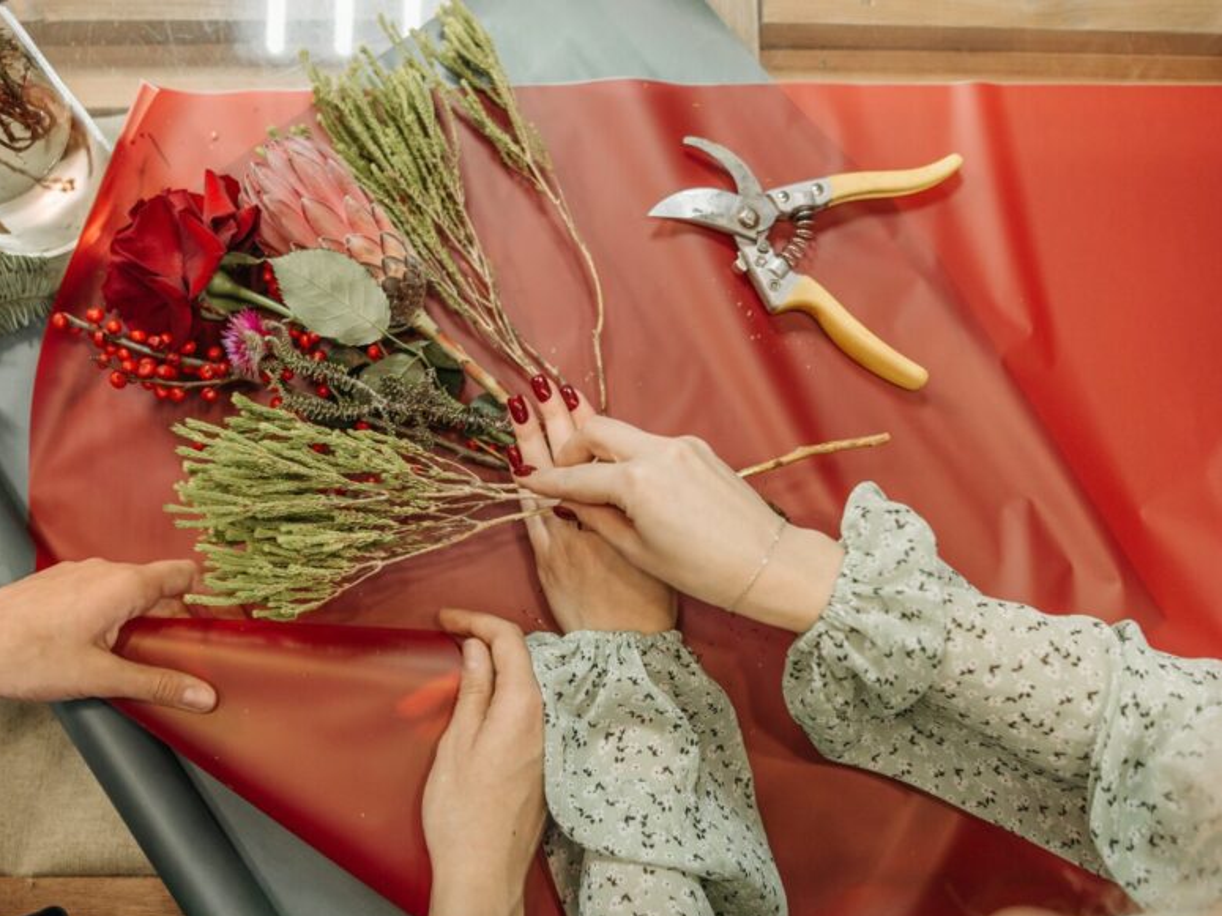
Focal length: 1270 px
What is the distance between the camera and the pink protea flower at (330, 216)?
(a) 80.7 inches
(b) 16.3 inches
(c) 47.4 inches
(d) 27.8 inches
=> (d) 27.8 inches
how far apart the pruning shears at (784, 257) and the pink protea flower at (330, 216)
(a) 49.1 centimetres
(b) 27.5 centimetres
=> (b) 27.5 centimetres
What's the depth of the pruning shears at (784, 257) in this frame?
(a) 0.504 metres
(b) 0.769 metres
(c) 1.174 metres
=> (b) 0.769 metres
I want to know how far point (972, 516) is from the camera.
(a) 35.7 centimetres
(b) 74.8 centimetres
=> (b) 74.8 centimetres
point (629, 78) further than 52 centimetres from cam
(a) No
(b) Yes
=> (b) Yes
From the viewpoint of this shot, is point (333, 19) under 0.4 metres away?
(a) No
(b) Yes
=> (a) No
